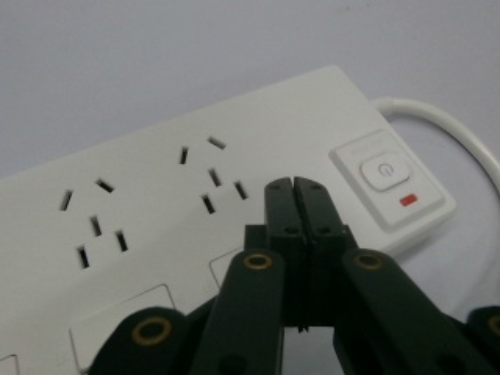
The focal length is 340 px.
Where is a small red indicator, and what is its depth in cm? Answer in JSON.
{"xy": [405, 200], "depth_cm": 12.2}
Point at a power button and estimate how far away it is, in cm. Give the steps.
Location: (385, 169)
Edge pixels: (378, 155), (393, 186)
Size in pixels = sqrt((393 - 378)^2 + (186 - 155)^2) = 34 px
Actual size ≈ 1.3 cm
Depth = focal length * actual size / size in pixels = 340 * 1.3 / 34 = 13.0 cm
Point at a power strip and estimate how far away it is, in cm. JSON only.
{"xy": [100, 238], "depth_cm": 11.2}
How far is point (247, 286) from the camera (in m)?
0.06
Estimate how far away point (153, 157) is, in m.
0.13
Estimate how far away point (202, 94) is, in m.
0.18
